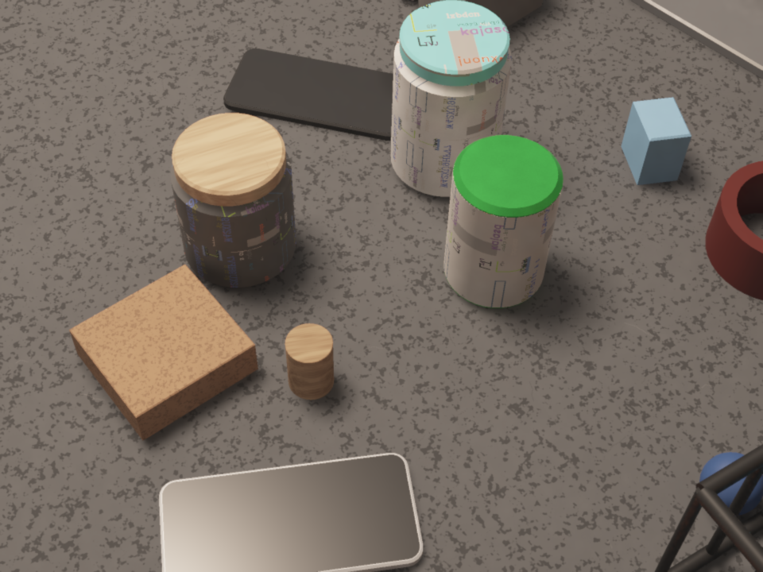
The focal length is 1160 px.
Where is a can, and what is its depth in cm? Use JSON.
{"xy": [501, 220], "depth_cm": 76.2}
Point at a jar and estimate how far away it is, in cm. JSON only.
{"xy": [234, 199], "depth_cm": 77.3}
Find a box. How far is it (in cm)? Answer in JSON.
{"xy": [164, 350], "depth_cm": 77.9}
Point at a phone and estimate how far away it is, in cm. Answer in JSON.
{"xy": [293, 519], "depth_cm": 73.2}
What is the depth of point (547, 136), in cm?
95.0
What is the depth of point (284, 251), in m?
0.84
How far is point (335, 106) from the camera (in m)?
0.95
